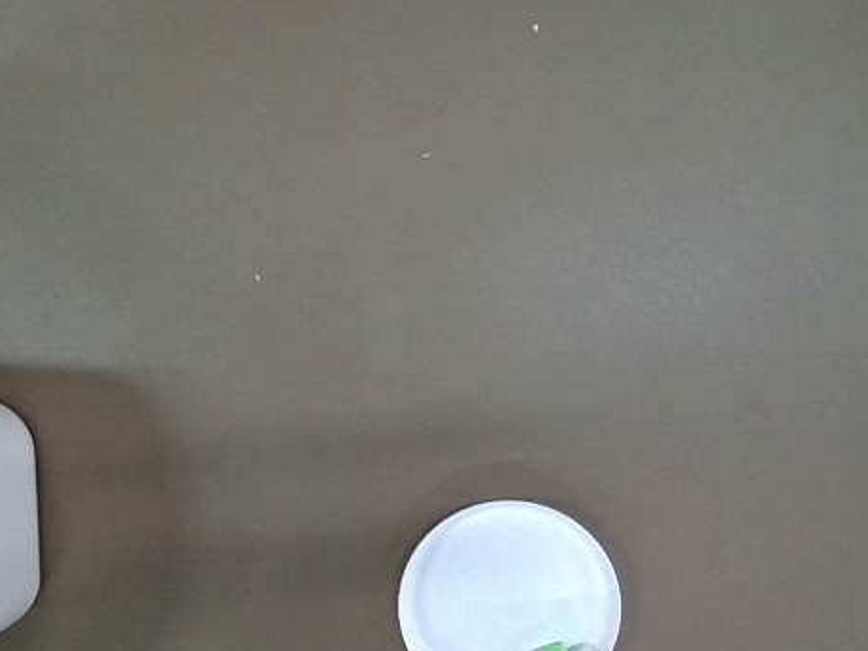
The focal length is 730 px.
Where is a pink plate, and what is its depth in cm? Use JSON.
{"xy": [480, 604], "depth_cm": 61.6}
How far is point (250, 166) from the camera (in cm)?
57.9
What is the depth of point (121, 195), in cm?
58.4
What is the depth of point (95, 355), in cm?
60.0
